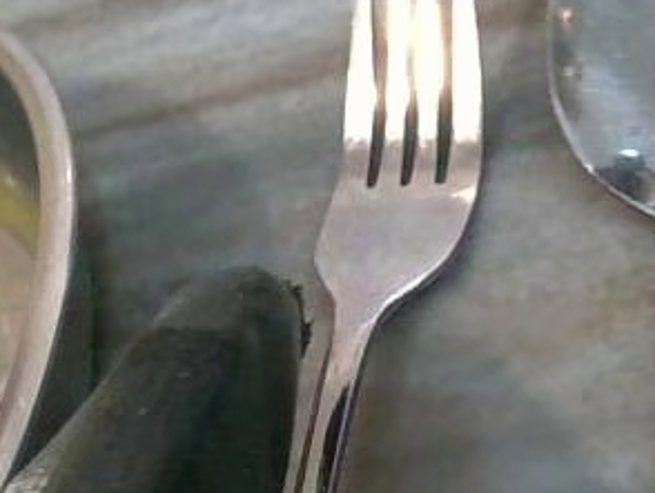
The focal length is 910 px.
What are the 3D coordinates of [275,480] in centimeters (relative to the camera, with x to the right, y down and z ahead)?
(-0.5, 2.5, 9.5)

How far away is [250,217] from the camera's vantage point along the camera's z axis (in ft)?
0.442

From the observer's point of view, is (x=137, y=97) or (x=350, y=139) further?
(x=137, y=97)

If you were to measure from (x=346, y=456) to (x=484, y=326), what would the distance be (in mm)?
22

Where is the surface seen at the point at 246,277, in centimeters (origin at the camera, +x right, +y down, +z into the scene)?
(-0.8, 0.3, 9.8)

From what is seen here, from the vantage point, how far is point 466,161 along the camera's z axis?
120 millimetres

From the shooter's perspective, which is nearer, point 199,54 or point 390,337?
point 390,337

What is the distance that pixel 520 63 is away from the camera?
12.7cm

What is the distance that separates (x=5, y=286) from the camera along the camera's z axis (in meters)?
0.150

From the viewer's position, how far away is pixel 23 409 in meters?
0.094

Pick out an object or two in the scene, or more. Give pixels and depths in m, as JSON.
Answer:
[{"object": "fork", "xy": [395, 137], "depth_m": 0.128}]

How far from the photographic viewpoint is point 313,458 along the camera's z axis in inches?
4.11

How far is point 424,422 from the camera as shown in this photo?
10.4 centimetres

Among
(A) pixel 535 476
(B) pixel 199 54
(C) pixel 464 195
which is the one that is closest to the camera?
(A) pixel 535 476

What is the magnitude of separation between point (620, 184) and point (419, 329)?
3.1cm

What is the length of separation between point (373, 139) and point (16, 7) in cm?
10.3

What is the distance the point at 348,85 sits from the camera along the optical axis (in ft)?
0.450
